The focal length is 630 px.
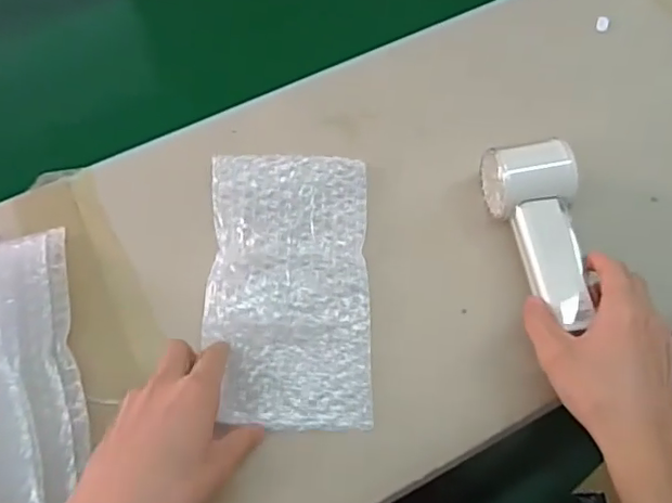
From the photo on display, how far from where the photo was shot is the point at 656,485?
0.358m

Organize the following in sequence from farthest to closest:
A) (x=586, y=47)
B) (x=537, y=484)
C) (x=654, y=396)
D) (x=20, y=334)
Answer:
(x=537, y=484) → (x=586, y=47) → (x=20, y=334) → (x=654, y=396)

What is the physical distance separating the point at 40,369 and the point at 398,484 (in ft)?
0.831

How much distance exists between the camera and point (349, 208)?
0.500m

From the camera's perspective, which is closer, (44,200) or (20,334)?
(20,334)

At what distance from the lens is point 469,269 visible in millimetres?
485

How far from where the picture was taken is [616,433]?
0.370 meters

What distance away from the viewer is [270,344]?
453 mm

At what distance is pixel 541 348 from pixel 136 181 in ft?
1.107

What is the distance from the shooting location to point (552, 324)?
1.377ft

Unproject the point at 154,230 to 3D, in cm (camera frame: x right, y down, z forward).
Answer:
(-14.5, -1.7, 50.1)

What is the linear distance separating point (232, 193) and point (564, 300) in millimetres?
263

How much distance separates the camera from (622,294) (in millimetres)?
400

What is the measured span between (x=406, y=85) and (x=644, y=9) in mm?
245

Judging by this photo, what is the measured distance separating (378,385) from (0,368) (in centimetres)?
25.0

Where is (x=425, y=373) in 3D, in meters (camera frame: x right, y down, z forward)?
(0.065, 0.089, 0.457)

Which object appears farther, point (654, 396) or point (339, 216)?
point (339, 216)

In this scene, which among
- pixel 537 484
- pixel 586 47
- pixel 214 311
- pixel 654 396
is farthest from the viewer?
pixel 537 484

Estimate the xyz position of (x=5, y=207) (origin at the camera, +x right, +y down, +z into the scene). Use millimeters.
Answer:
(-263, -35, 499)

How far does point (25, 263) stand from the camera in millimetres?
446

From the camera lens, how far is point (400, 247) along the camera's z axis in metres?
0.491

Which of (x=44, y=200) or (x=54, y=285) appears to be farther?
(x=44, y=200)

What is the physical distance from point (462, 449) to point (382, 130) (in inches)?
10.29
